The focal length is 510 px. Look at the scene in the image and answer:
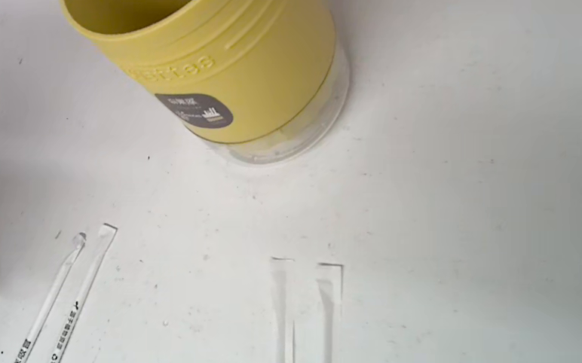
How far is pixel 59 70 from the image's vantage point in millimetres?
445

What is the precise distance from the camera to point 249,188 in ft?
1.12

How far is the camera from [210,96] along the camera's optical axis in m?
0.25

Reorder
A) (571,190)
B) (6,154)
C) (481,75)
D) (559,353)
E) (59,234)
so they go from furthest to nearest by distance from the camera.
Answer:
(6,154), (59,234), (481,75), (571,190), (559,353)

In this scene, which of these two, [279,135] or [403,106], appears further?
[403,106]

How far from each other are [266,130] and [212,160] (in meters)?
0.08

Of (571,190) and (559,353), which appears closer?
(559,353)

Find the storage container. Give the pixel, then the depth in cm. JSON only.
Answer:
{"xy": [220, 39], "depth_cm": 22.0}

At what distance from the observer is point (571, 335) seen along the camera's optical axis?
0.883 ft

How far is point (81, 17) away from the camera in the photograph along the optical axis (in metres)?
0.23

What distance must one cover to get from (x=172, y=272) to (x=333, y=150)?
13.0 cm

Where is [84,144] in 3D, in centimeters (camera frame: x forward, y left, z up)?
(40.3, 17.6, 2.9)

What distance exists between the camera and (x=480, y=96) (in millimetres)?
319

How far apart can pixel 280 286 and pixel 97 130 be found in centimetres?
20.4

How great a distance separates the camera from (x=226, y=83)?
0.24 m

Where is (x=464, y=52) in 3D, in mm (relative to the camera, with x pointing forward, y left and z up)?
(330, -96, 72)

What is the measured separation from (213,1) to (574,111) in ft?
0.66

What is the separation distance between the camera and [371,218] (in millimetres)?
312
